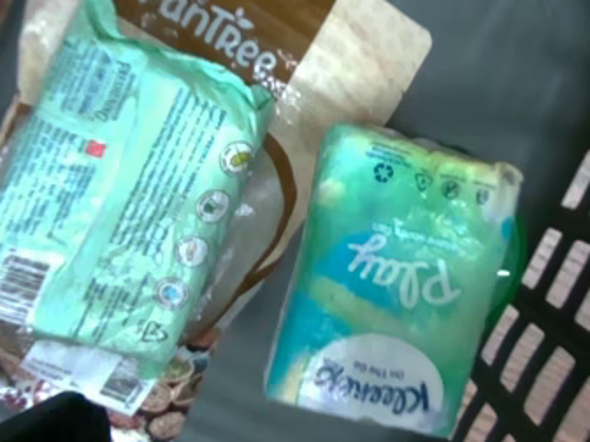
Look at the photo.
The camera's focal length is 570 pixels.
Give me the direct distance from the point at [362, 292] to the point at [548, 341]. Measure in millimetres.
Looks like 94 mm.
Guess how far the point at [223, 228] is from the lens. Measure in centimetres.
Estimated at 21.5 cm.
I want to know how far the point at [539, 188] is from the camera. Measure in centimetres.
Roughly 23.7 cm from the viewpoint.
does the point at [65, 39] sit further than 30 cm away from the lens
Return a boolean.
false
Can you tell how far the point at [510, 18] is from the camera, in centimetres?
23.5 cm, roughly.
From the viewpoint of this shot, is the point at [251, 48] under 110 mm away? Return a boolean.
false
